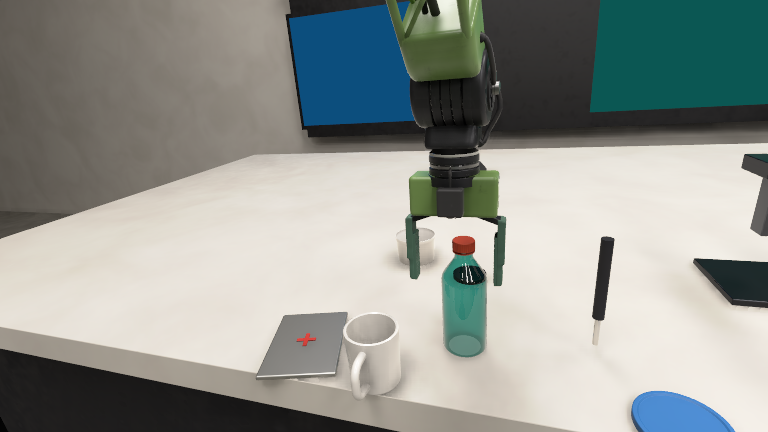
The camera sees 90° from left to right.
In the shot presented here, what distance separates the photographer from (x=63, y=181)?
4273 mm

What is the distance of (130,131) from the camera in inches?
147.43

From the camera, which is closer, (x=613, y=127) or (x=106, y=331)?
(x=106, y=331)

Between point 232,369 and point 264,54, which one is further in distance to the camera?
point 264,54

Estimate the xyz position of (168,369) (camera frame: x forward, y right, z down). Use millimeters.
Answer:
(651, -362, 258)

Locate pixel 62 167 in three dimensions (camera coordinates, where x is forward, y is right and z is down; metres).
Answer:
(4.202, -3.483, -0.525)

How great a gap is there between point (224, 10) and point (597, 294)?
3410mm

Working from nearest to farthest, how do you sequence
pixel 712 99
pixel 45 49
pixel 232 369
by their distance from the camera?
pixel 232 369 → pixel 712 99 → pixel 45 49

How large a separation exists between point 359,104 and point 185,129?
5.834 ft

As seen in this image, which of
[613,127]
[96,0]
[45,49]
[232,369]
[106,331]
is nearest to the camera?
[232,369]

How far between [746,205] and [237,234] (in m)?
1.44

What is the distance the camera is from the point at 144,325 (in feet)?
2.41

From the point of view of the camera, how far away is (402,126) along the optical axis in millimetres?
2799

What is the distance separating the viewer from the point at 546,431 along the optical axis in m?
0.47

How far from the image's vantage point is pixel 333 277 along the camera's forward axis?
85.7cm

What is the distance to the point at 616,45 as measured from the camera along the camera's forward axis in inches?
88.91

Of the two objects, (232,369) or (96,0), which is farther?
(96,0)

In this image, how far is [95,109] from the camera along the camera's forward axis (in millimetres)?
3783

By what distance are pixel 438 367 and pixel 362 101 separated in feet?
8.21

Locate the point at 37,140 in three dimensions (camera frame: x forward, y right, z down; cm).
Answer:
(417.6, -373.0, -81.3)

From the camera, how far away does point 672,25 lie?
2.15 m

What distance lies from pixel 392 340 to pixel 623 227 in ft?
2.57

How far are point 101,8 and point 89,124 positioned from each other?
1.13 meters
